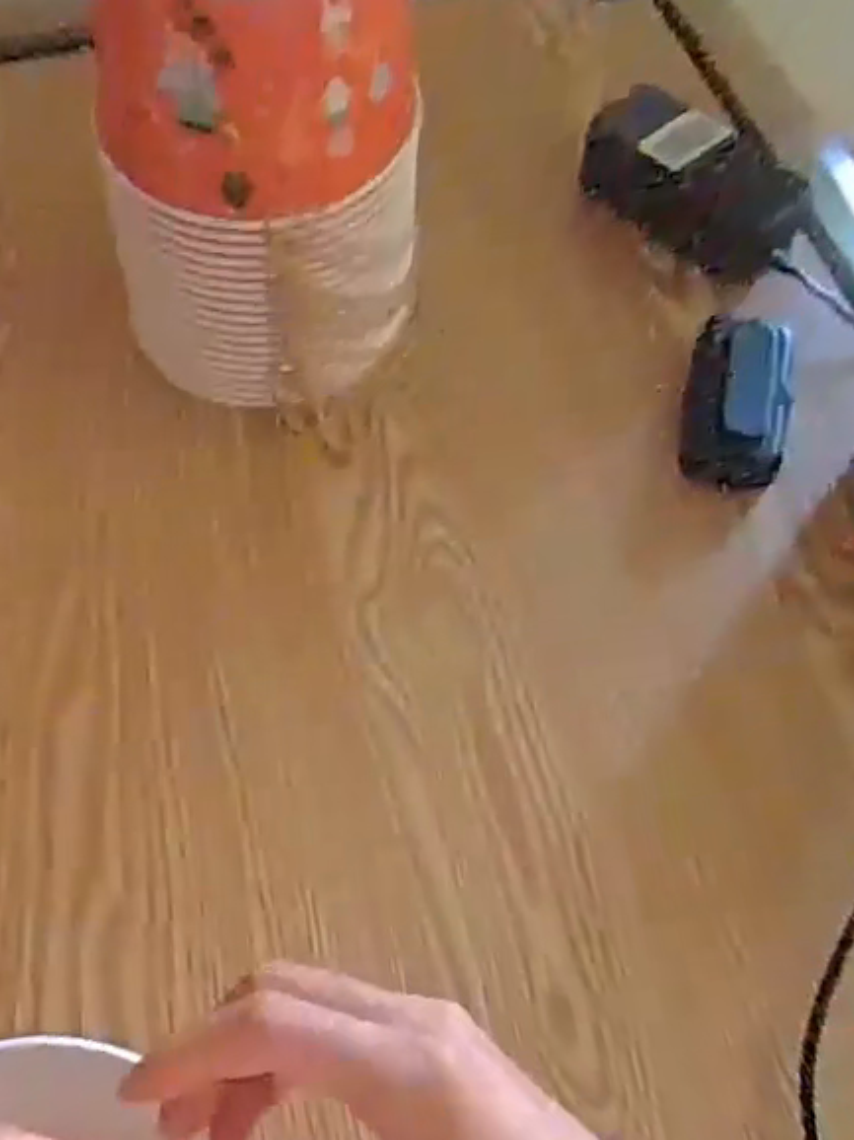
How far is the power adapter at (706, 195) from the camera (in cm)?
66.1
